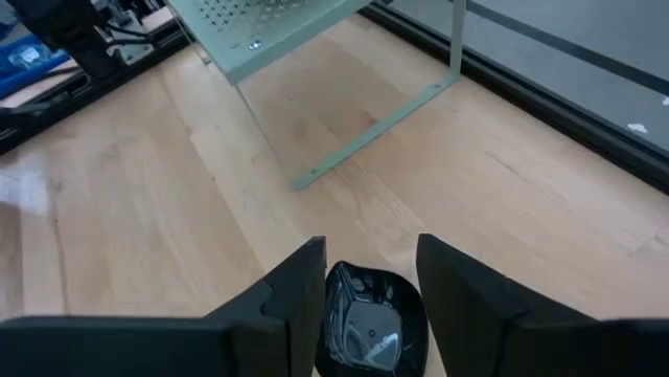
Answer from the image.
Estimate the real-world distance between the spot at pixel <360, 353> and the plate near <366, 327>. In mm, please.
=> Close to 18 millimeters.
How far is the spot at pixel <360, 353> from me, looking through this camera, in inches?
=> It's about 9.2 inches away.
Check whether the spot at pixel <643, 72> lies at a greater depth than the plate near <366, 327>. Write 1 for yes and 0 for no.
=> 1
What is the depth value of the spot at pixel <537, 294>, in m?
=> It's roughly 0.067 meters from the lens.
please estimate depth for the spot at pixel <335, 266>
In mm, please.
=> Estimated at 273 millimeters.
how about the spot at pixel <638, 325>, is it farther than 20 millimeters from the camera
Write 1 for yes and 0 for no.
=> 1
